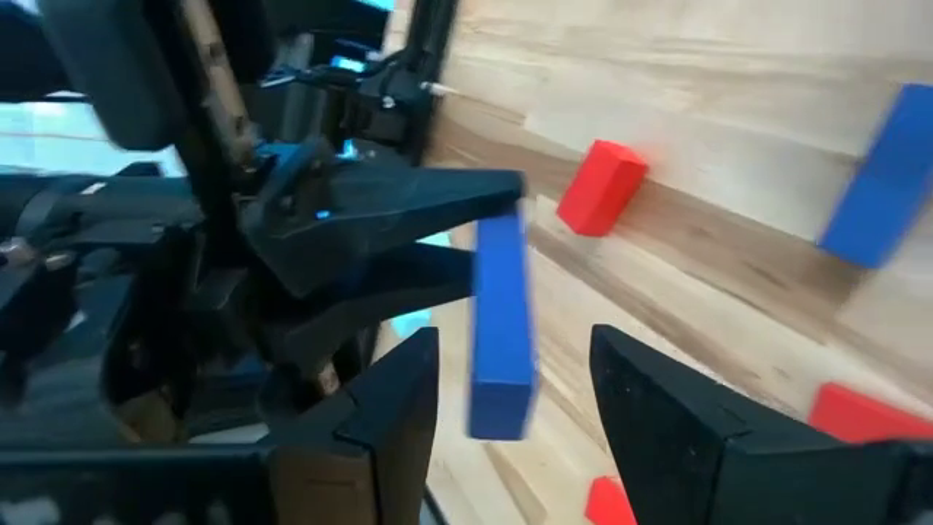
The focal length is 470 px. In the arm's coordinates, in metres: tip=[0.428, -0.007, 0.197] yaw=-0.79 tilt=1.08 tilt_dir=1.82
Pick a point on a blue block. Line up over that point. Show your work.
Blue block: pixel (503, 381)
Going straight down, the gripper lands at: (870, 329)
Error right in the picture ≈ -0.003 m
Error up in the picture ≈ -0.008 m
Picture right, in the arm's axes = (cos(yaw), sin(yaw)) = (cos(-0.79), sin(-0.79)) = (0.704, -0.710)
Picture up, in the arm's axes = (-sin(yaw), cos(yaw)) = (0.710, 0.704)
Move = error right × picture right + error up × picture up = -0.003 × (0.704, -0.710) + (-0.008) × (0.710, 0.704) = (-0.008, -0.004) m
Target = tip + move = (0.428, -0.007) + (-0.008, -0.004) = (0.420, -0.011) m
Length of the move = √((-0.008)² + (-0.004)²) = 0.009 m
Lined up to begin with (within 0.02 m)? 0.009 < 0.02, so yes
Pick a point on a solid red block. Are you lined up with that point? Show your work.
Solid red block: pixel (850, 416)
Going straight down, the gripper lands at: (870, 329)
Error right in the picture ≈ -0.005 m
Error up in the picture ≈ -0.038 m
Picture right, in the arm's axes = (cos(yaw), sin(yaw)) = (cos(-0.79), sin(-0.79)) = (0.704, -0.710)
Picture up, in the arm's axes = (-sin(yaw), cos(yaw)) = (0.710, 0.704)
Move = error right × picture right + error up × picture up = -0.005 × (0.704, -0.710) + (-0.038) × (0.710, 0.704) = (-0.030, -0.023) m
Target = tip + move = (0.428, -0.007) + (-0.030, -0.023) = (0.398, -0.030) m
Length of the move = √((-0.030)² + (-0.023)²) = 0.038 m
Lined up (within 0.02 m)? 0.038 ≥ 0.02, so no
